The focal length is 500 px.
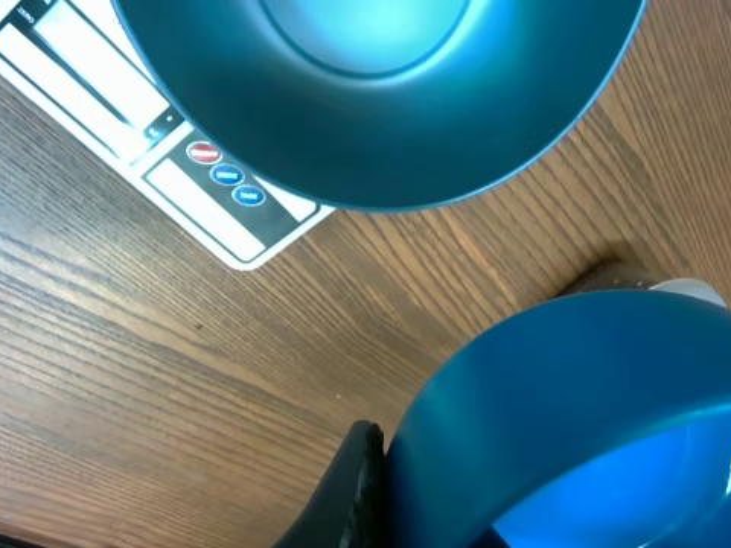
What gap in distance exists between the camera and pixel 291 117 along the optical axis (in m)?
0.196

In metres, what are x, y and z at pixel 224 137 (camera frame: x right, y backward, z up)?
(-0.044, -0.161, 0.043)

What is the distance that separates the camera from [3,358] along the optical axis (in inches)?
11.45

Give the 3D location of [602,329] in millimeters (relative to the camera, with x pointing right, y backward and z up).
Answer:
(38, -77, -9)

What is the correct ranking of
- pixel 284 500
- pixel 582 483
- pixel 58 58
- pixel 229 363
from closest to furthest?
pixel 582 483, pixel 58 58, pixel 229 363, pixel 284 500

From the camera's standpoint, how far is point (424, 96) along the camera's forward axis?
0.216 metres

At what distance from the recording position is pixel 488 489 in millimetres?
61

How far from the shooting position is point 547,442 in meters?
0.062

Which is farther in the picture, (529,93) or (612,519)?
(529,93)

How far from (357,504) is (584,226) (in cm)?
30.7

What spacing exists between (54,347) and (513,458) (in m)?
0.303

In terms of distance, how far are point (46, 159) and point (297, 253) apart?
129 mm

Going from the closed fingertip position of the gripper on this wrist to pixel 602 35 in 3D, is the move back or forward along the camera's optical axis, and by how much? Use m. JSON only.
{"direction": "forward", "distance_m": 0.073}

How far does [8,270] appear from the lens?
10.52 inches

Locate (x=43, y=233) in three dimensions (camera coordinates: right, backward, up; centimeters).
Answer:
(-16.2, -26.1, 2.0)

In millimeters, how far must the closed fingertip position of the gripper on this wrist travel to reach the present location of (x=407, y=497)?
25

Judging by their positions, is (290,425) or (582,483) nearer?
(582,483)

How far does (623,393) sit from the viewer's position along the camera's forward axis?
0.206ft

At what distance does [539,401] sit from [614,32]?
152 mm

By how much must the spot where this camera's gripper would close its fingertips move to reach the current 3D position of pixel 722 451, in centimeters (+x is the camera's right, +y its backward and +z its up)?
(7.2, -0.7, -0.5)

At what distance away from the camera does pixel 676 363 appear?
0.064 meters

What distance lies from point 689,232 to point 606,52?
242 millimetres

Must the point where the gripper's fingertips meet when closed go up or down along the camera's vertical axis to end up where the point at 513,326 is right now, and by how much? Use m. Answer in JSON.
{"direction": "up", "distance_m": 0.024}

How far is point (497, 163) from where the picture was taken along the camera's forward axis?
0.184 metres

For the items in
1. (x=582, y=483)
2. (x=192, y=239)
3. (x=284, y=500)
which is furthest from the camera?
(x=284, y=500)

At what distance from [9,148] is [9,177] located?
0.014 m
